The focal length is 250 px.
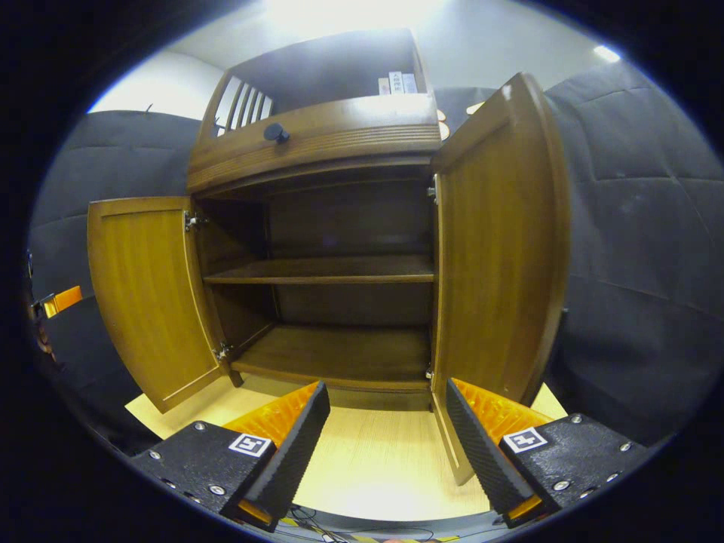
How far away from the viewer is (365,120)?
343 millimetres

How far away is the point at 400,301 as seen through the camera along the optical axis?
0.742 m

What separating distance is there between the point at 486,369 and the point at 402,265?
303 millimetres

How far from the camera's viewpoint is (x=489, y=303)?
0.685 ft

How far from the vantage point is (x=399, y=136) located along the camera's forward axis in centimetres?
33.7

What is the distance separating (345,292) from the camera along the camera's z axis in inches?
30.13

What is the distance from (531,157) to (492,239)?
9.7 cm

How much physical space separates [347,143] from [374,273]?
26.2 cm

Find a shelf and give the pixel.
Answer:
[323, 269]

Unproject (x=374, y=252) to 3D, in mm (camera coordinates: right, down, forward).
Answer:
(36, -64, 702)

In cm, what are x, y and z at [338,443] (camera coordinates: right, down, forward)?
(-5.8, 39.3, 36.8)

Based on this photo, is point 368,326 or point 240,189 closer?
point 240,189

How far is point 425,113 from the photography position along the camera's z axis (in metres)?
0.319

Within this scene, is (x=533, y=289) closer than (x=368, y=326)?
Yes

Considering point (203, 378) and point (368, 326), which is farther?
point (368, 326)

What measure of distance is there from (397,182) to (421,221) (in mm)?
145

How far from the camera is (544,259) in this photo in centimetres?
12.2

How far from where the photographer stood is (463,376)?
270mm
